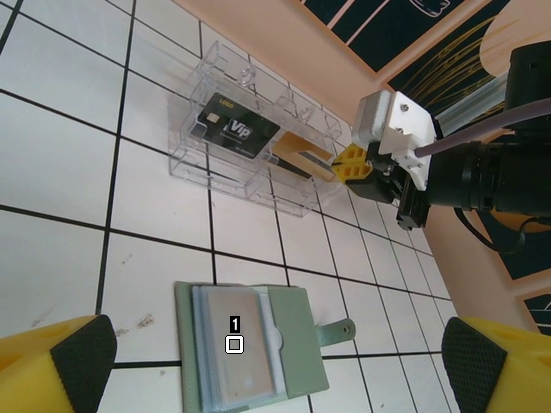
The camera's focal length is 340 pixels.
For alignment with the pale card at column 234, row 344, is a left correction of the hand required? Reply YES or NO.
YES

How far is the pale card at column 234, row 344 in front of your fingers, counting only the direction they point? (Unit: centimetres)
about 13.5 centimetres

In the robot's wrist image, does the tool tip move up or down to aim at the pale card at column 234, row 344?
down

